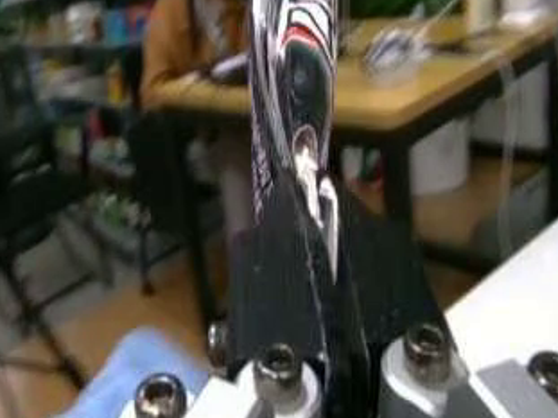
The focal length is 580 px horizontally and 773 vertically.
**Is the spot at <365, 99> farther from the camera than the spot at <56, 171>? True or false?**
false

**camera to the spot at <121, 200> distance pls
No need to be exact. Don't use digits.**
two hundred ninety-six centimetres

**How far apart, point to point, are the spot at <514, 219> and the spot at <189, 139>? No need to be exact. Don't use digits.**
one hundred nineteen centimetres

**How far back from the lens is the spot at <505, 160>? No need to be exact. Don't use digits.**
two hundred ninety-five centimetres

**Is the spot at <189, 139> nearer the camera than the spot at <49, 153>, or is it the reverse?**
the spot at <189, 139>

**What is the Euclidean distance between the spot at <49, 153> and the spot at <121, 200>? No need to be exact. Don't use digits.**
forty centimetres

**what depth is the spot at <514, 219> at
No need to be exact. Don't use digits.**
two hundred sixteen centimetres

